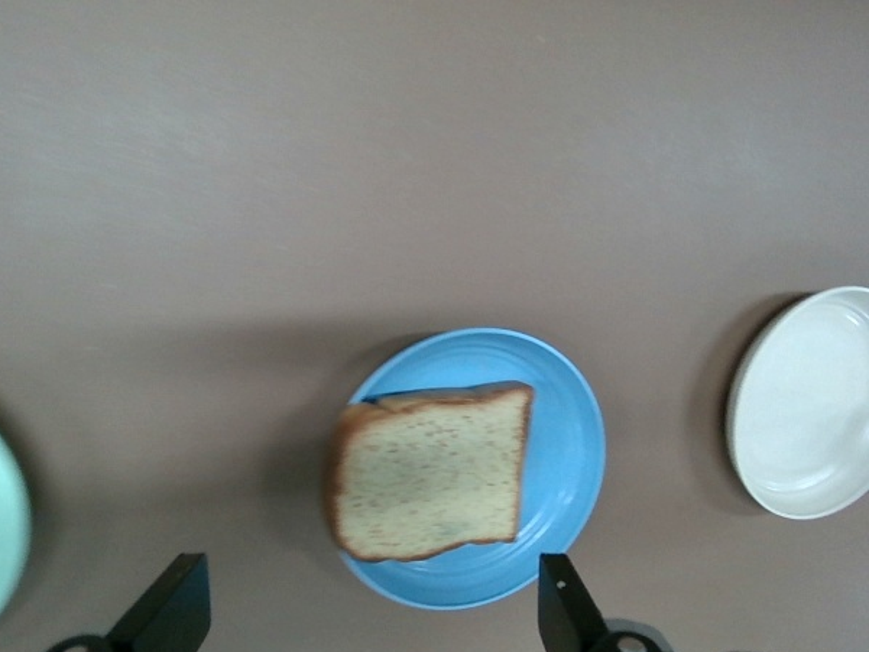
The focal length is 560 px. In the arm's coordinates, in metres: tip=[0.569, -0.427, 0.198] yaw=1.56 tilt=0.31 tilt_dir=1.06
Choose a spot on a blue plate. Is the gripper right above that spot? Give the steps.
Blue plate: pixel (566, 459)
Going straight down, the gripper lands at: (307, 381)
Gap right in the image ≈ 0.183 m
Gap up in the image ≈ -0.075 m
Image right, in the arm's axes = (cos(yaw), sin(yaw)) = (cos(1.56), sin(1.56)) = (0.011, 1.000)
Image up, in the arm's axes = (-sin(yaw), cos(yaw)) = (-1.000, 0.011)
Move = gap right × image right + gap up × image up = 0.183 × (0.011, 1.000) + (-0.075) × (-1.000, 0.011) = (0.077, 0.182) m
Target = tip + move = (0.569, -0.427) + (0.077, 0.182) = (0.646, -0.245) m
Distance to move = √(0.077² + 0.182²) = 0.198 m
Lined up (within 0.02 m)? 0.198 ≥ 0.02, so no
